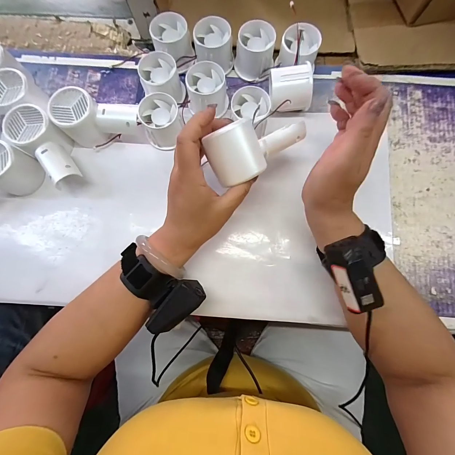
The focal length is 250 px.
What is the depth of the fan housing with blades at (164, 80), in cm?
34.5
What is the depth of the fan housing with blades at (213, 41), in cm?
35.6
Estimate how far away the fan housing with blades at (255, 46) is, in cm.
35.8
